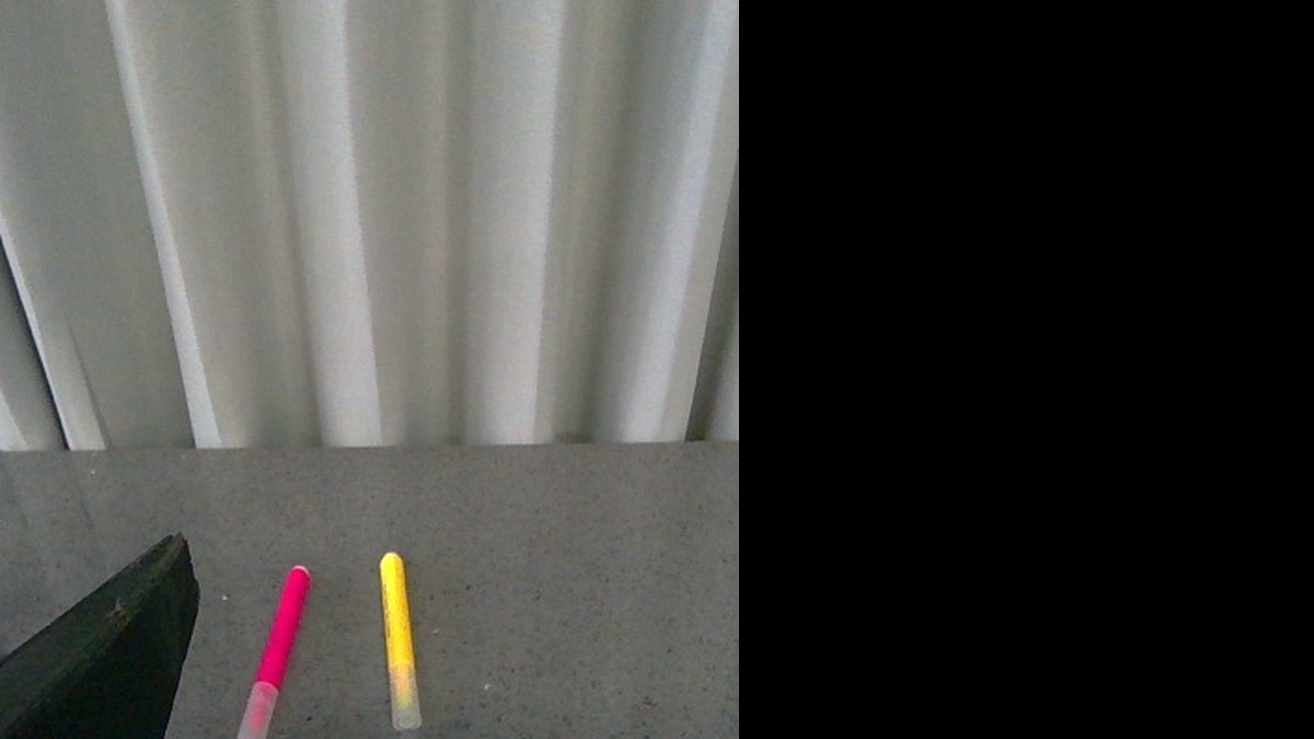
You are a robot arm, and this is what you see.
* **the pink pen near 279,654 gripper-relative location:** 0.097m to the left; 0.289m down; 0.231m forward
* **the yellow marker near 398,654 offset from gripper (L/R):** 0.025m to the left
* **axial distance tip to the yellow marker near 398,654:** 0.229m
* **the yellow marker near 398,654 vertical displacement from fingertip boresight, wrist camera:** 0.286m down
